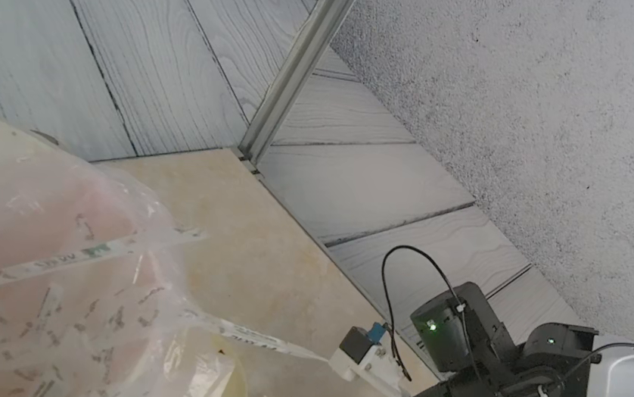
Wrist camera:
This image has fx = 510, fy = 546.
Prompt: please estimate depth for the spot at pixel (70, 310)
Response: 284 mm

Prompt: The spot at pixel (440, 76) and the spot at pixel (41, 25): which of them is farther from the lens?
Response: the spot at pixel (440, 76)

Prompt: Depth-wise, which is further back, the spot at pixel (112, 252) or the spot at pixel (32, 29)?
Response: the spot at pixel (32, 29)

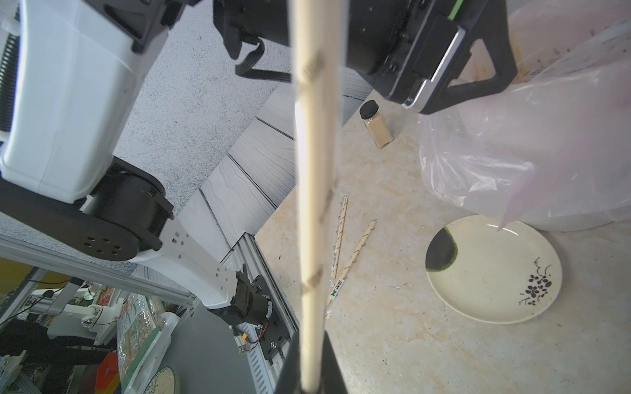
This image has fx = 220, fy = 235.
Prompt: please estimate depth for the spot at pixel (356, 302)
Response: 411 mm

Prompt: The spot at pixel (102, 174) and the spot at pixel (482, 260): which of them is farther from the lens?
Response: the spot at pixel (482, 260)

Prompt: Depth-wise, which is further back, the spot at pixel (167, 68) or the spot at pixel (447, 339)?
Response: the spot at pixel (167, 68)

